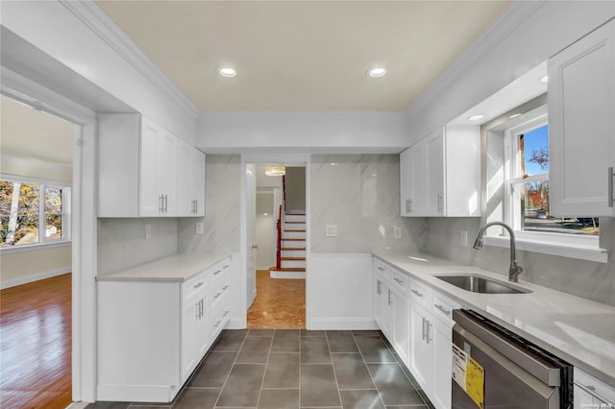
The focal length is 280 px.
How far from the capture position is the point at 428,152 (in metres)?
2.80

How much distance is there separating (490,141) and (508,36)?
93 cm

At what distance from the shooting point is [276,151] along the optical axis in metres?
3.48

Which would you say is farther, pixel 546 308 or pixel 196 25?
pixel 196 25

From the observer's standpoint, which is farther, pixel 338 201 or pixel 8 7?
pixel 338 201

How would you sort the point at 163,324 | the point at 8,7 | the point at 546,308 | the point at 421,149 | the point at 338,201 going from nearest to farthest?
the point at 8,7
the point at 546,308
the point at 163,324
the point at 421,149
the point at 338,201

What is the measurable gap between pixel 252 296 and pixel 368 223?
2.12 metres

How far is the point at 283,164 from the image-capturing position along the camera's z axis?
143 inches

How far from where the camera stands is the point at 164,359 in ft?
6.97

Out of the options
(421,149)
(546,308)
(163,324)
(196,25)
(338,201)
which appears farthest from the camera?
(338,201)

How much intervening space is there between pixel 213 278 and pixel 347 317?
169 centimetres

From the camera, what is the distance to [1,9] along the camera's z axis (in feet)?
3.73

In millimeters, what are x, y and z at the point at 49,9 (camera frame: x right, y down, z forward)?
(-1229, -931, 1357)

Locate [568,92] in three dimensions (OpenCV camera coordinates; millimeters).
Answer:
(1190, -511, 1300)

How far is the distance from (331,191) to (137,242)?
2.18 metres

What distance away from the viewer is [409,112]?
10.4 feet

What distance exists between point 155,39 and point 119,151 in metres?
0.87

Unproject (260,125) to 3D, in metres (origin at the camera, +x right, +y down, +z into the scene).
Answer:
(-0.53, -0.90, 3.25)

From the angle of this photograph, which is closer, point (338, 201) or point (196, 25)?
point (196, 25)

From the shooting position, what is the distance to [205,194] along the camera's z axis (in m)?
3.58

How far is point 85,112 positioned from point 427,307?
2.83m

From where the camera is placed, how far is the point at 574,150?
127 cm

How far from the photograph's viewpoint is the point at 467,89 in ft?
6.98
